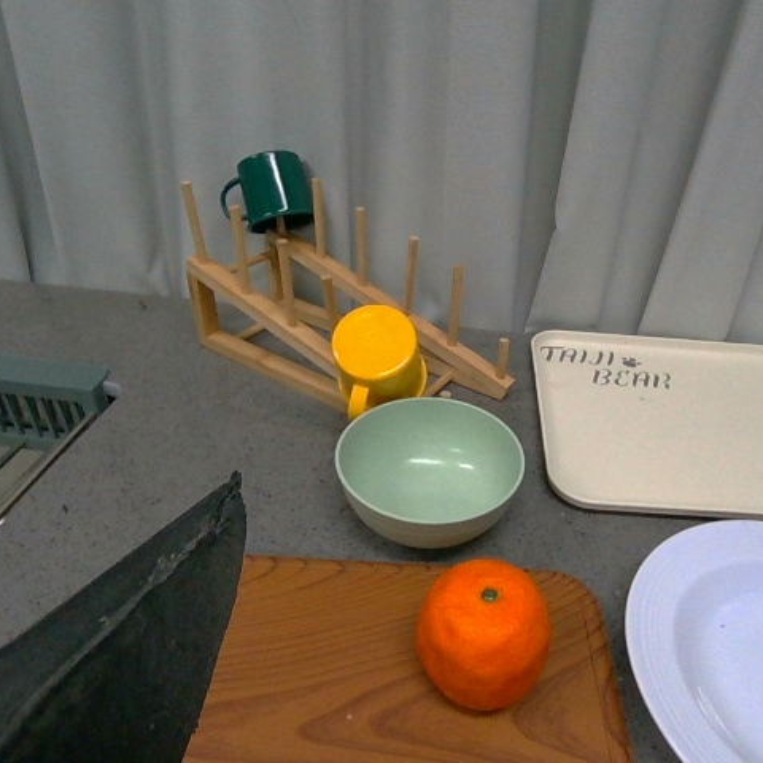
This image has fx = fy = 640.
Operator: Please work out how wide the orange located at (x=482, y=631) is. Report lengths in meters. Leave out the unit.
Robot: 0.071
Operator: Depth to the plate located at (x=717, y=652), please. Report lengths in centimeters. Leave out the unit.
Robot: 39.6
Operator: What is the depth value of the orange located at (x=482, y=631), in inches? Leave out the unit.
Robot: 12.6
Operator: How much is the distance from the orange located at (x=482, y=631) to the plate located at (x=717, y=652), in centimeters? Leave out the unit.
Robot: 17.5
